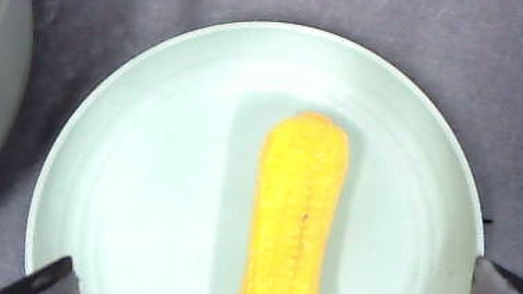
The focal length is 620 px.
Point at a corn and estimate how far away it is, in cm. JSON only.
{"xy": [292, 265], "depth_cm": 25.6}
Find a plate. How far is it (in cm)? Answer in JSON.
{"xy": [142, 169], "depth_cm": 30.4}
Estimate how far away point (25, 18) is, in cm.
28.3
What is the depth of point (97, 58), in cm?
32.5
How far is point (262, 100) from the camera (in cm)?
31.0
